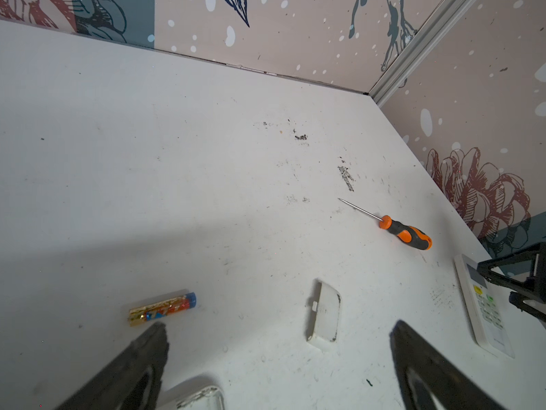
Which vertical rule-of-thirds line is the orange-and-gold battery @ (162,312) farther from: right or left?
right
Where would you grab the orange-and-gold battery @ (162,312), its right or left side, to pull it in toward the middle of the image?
right
